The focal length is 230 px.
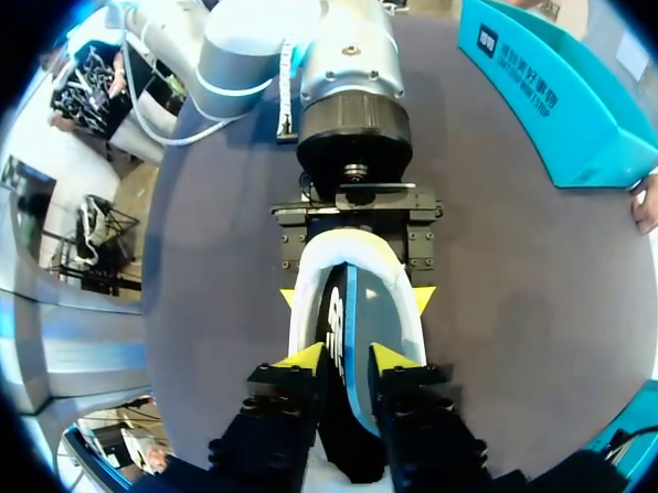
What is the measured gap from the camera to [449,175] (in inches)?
8.85

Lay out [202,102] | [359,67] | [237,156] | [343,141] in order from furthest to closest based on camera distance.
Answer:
[237,156], [202,102], [359,67], [343,141]

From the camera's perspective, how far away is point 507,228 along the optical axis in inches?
7.65

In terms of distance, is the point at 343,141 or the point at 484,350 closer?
the point at 343,141

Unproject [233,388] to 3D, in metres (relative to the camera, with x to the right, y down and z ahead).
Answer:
(-0.117, 0.165, 0.221)

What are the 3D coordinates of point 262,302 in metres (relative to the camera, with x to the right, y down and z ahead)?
(-0.073, 0.060, 0.238)

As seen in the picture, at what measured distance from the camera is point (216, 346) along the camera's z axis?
239 millimetres

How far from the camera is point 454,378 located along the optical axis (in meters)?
0.173

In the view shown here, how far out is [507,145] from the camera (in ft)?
0.708

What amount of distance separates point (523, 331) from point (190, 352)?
0.398 m

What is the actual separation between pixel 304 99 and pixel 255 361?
0.878ft

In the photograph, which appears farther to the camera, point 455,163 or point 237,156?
point 237,156

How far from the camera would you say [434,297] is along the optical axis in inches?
7.83

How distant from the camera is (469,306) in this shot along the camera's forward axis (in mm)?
188

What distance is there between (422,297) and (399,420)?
11.7 centimetres

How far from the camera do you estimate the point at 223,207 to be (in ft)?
0.936

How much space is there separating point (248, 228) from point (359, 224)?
0.147 metres

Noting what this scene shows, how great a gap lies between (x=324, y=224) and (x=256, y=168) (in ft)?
0.539

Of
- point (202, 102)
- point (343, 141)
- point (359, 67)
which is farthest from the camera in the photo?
point (202, 102)

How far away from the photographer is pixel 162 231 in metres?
0.312

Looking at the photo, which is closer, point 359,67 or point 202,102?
point 359,67

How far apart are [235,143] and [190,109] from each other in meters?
0.260

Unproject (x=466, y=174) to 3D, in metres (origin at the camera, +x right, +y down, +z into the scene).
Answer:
(0.152, -0.084, 0.220)
